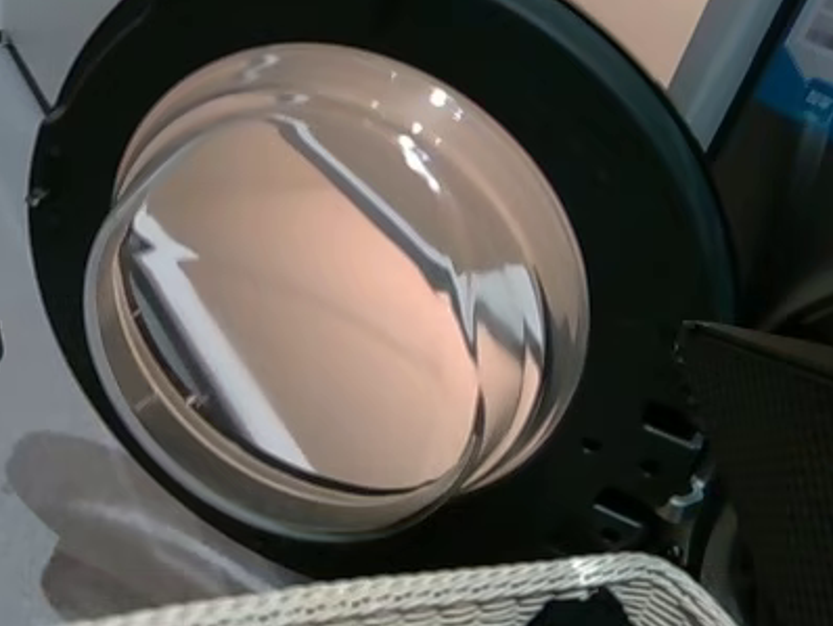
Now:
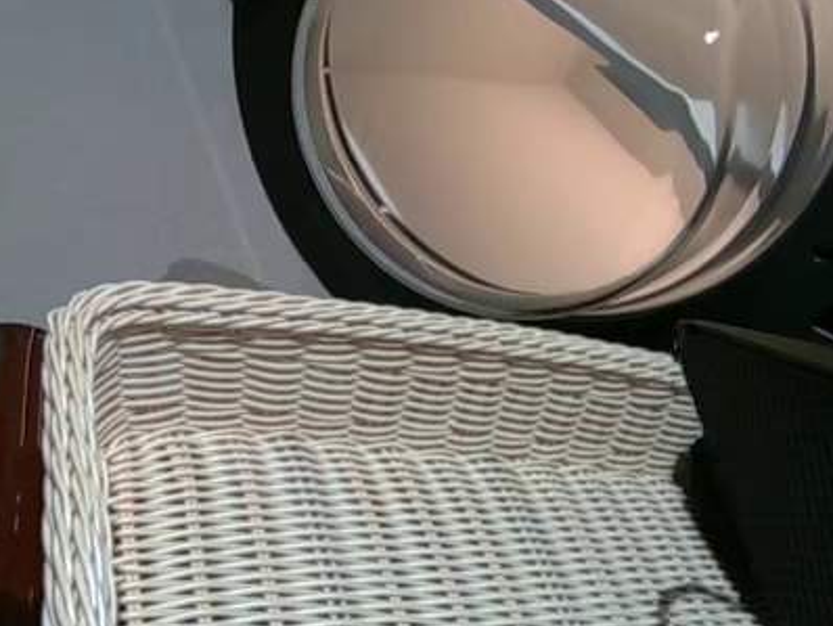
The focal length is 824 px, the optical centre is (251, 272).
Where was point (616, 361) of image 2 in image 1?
[420, 595]
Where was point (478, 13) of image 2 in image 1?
[253, 259]
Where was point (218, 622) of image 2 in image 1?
out of view
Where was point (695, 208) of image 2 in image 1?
[474, 421]
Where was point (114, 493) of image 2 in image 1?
out of view
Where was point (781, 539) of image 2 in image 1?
on the gripper
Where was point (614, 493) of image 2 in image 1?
out of view
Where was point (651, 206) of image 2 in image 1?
[436, 422]
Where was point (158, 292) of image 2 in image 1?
out of view
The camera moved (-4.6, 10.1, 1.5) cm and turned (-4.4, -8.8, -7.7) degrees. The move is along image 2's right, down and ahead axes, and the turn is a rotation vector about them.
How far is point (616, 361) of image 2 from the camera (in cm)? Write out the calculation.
In image 1: (420, 595)
Lens distortion: small
With the camera's turn undone = (420, 595) rotated by (4.4, 8.8, 7.7) degrees = (508, 564)
Shift in y = 564 - 361 = 203 px
Pixels from centre = 564 - 272 = 292 px
Depth = (focal length × move down - pixels from centre × move ahead) / shift = (824 × 10.1 - 292 × 1.5) / 203 = (8322.4 - 438) / 203 = 7884.4 / 203 = 38.8 cm
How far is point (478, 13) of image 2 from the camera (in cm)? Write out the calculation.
In image 1: (253, 259)
Lens distortion: small
With the camera's turn undone = (253, 259) rotated by (4.4, 8.8, 7.7) degrees = (387, 204)
Shift in y = 204 - 13 = 191 px
Pixels from centre = 204 - 272 = -68 px
Depth = (focal length × move down - pixels from centre × move ahead) / shift = (824 × 10.1 - (-68) × 1.5) / 191 = (8322.4 - (-102)) / 191 = 8424.4 / 191 = 44.1 cm
